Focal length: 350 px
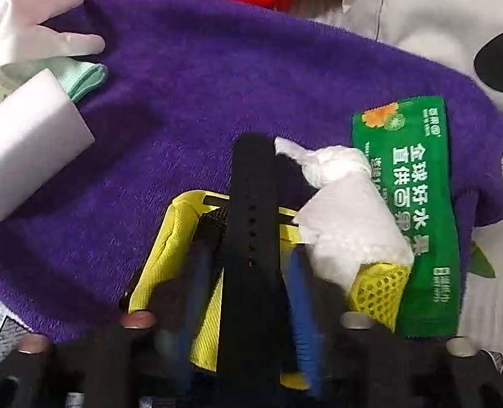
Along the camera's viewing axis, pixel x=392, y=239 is 11.4 centimeters out.
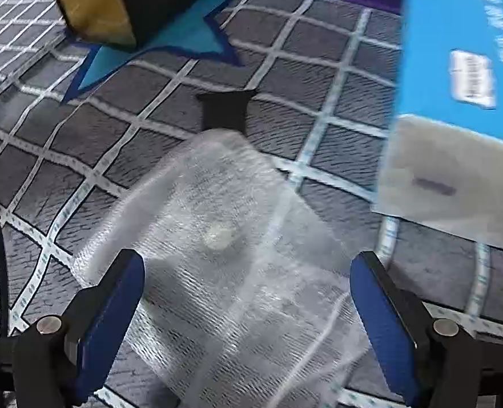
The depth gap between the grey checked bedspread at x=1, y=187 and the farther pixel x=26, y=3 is 13.0 centimeters.
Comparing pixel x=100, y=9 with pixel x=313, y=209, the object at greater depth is pixel x=100, y=9.
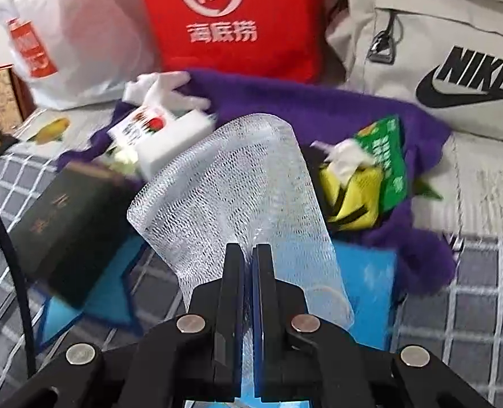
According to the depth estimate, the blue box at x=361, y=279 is 20.5 centimeters from the camera.
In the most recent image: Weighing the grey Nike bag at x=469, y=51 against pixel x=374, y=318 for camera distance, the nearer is pixel x=374, y=318.
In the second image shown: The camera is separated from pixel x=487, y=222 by 11.2 centimeters.
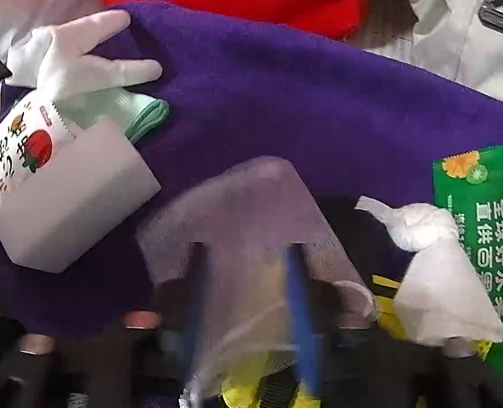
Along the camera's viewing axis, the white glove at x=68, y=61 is 17.9 centimeters out.
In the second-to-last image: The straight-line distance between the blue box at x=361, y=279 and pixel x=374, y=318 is 2.7 centimeters.
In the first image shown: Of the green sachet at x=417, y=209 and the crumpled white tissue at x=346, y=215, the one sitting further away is the green sachet.
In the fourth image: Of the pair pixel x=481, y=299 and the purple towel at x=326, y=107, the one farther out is the purple towel at x=326, y=107.
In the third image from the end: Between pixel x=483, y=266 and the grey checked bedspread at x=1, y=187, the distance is 23.6 centimeters.
